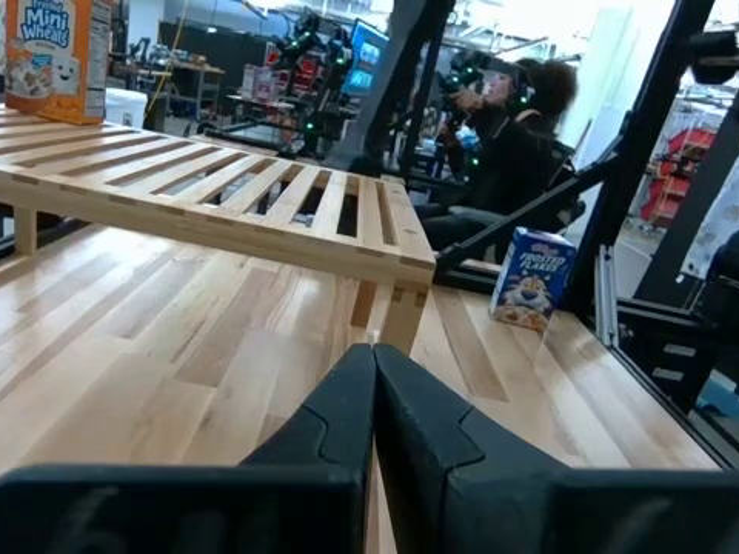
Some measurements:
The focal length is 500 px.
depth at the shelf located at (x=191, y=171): 350 millimeters.
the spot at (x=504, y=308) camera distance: 684 millimeters.
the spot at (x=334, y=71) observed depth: 1962 millimeters.
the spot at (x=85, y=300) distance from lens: 476 millimeters.
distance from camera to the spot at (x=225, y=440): 345 millimeters.
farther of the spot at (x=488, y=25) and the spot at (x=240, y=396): The spot at (x=488, y=25).
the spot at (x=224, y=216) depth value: 262 millimeters.
